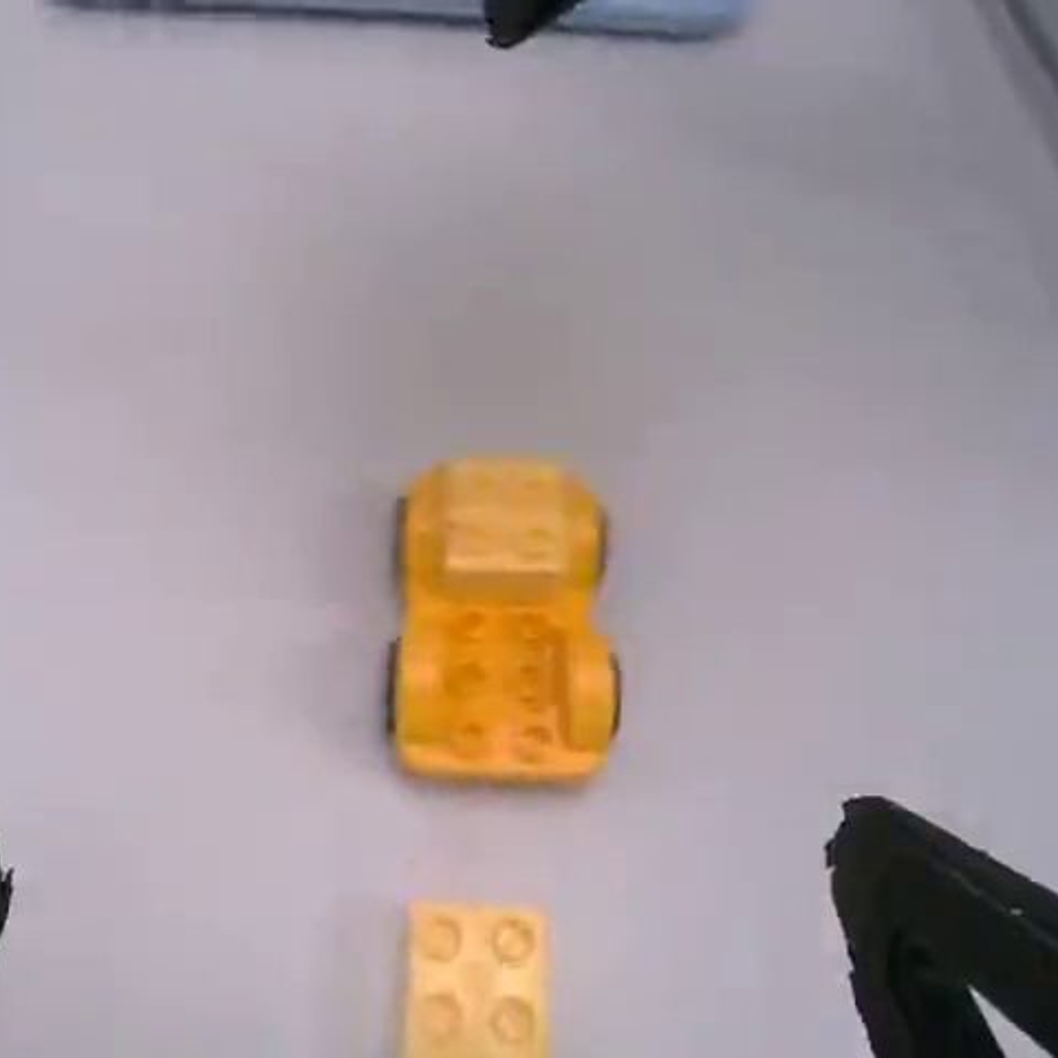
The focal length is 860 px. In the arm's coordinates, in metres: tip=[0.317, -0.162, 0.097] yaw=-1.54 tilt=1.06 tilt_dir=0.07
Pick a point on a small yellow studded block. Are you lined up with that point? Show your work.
Small yellow studded block: at (479, 966)
Where the gripper would land if lowered vertically: (453, 984)
Error right in the picture ≈ 0.006 m
Error up in the picture ≈ 0.004 m
Picture right, in the arm's axes = (cos(yaw), sin(yaw)) = (cos(-1.54), sin(-1.54)) = (0.031, -1.000)
Picture up, in the arm's axes = (-sin(yaw), cos(yaw)) = (1.000, 0.031)
Move = error right * picture right + error up * picture up = 0.006 * (0.031, -1.000) + 0.004 * (1.000, 0.031) = (0.004, -0.006) m
New position = tip + move = (0.317, -0.162) + (0.004, -0.006) = (0.321, -0.168) m
Length of the move = sqrt(0.004^2 + (-0.006)^2) = 0.007 m
Lined up (within 0.02 m)? 0.007 < 0.02, so yes
